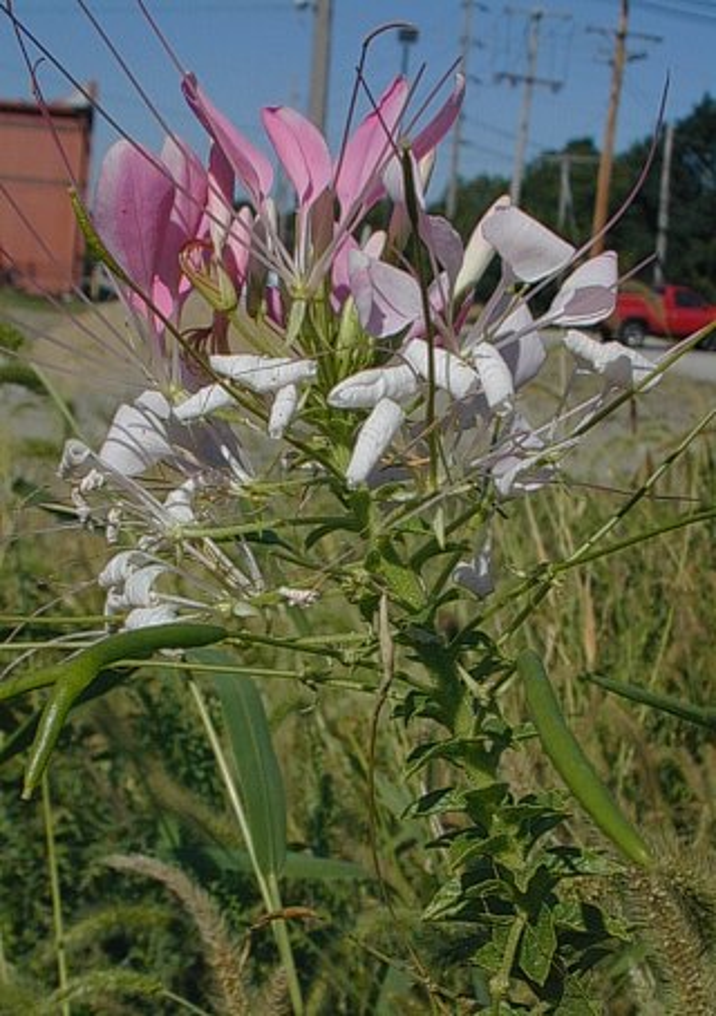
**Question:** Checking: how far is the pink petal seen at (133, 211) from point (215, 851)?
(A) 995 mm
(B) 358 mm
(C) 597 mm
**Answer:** (C) 597 mm

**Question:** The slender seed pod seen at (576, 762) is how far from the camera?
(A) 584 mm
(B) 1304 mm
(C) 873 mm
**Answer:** (A) 584 mm

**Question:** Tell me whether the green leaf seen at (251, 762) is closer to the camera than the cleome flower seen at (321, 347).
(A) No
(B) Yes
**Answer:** (A) No

